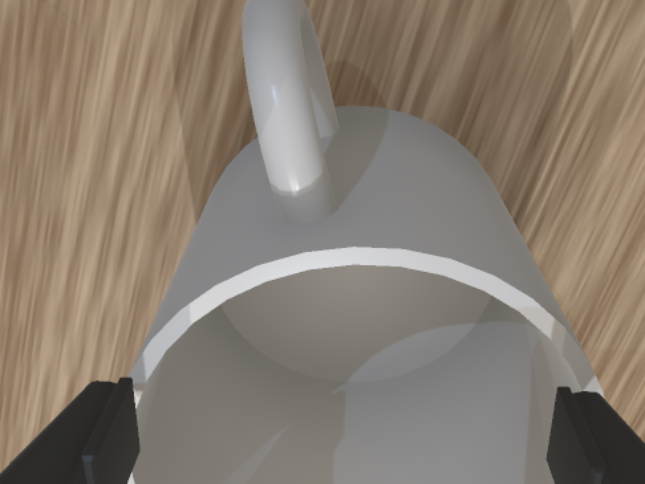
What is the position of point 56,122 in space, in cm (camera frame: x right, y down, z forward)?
(-6.8, -3.1, 18.7)

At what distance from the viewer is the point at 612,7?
0.170m

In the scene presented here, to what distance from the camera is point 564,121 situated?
18.3 cm

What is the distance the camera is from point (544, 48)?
17.5 cm

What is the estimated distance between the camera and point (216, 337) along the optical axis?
0.194 m

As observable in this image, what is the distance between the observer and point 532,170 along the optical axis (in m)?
0.189

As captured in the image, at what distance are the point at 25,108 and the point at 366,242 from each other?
11.7cm

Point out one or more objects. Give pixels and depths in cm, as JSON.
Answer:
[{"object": "mug", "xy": [349, 354], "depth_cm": 21.1}]

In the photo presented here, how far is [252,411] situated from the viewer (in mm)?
188

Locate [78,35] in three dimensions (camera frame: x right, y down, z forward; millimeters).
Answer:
(-60, -51, 177)

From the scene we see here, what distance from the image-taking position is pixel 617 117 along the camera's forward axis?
0.598 ft

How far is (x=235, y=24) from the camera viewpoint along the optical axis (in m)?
0.175
